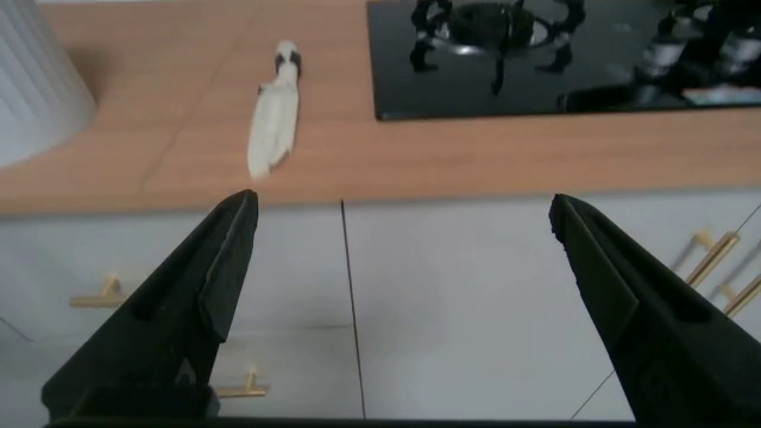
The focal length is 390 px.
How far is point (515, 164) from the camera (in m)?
0.306
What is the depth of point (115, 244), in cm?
35.0
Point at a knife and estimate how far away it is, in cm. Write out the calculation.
Position in the image: (276, 112)
Edges: (255, 106), (296, 113)
Span in pixels = sqrt((296 - 255)**2 + (113 - 106)**2) = 42 px
Real span ~ 3.6 cm
Depth = focal length * real span / span in pixels = 390 * 3.6 / 42 = 33.4 cm
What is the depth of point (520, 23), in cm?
47.2
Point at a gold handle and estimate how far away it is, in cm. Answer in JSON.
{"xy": [250, 391], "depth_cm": 60.4}
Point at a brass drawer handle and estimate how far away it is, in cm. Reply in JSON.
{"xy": [722, 247], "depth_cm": 36.9}
